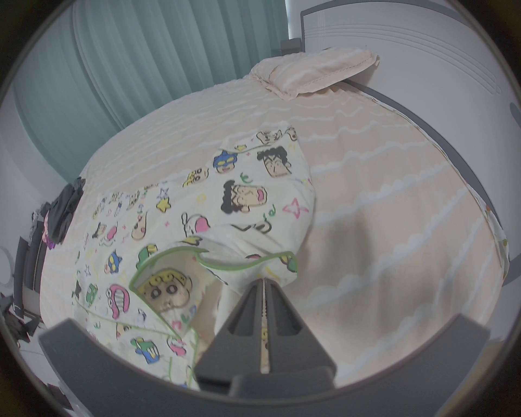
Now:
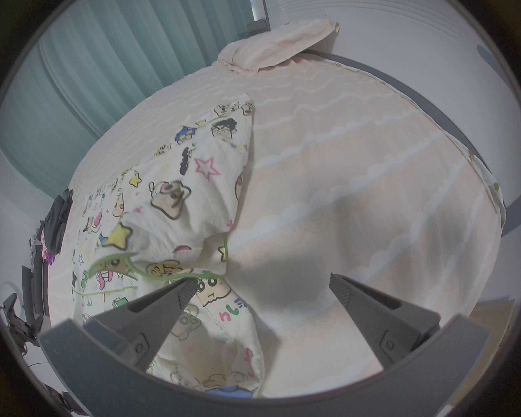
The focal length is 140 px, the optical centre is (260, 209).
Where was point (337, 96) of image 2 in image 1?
[381, 144]
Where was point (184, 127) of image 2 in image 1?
[223, 151]
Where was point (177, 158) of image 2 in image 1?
[217, 189]
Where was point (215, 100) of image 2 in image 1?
[254, 122]
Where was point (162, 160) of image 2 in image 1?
[198, 189]
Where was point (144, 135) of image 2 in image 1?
[170, 144]
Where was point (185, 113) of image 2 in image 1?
[221, 131]
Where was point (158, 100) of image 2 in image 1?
[186, 106]
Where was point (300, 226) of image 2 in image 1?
[352, 297]
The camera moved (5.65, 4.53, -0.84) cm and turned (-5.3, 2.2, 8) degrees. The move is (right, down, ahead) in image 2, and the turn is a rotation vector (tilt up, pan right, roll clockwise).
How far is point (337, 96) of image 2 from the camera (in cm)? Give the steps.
Match in image 1: (381, 144)
Lens distortion: too large to triangulate
Estimated depth ≈ 20.5 cm
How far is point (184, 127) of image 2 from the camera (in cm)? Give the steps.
Match in image 1: (223, 151)
Lens distortion: too large to triangulate
Estimated depth ≈ 22.0 cm
